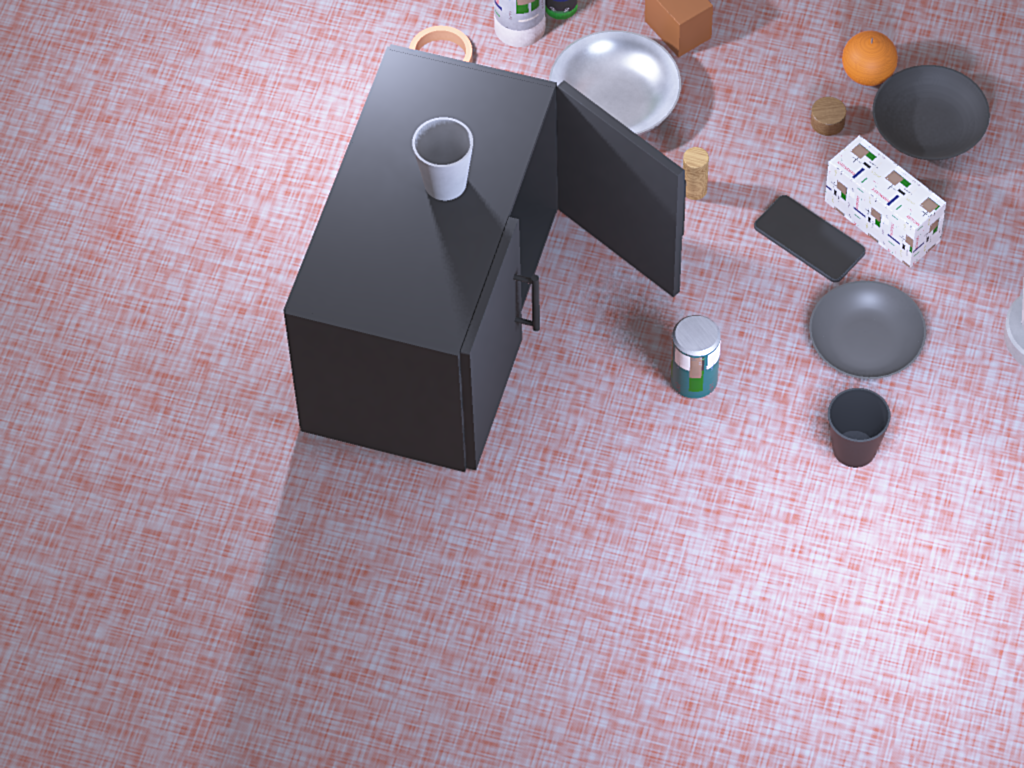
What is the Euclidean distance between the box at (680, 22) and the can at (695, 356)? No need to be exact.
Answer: Measured point to point, the box at (680, 22) and the can at (695, 356) are 0.6 metres apart.
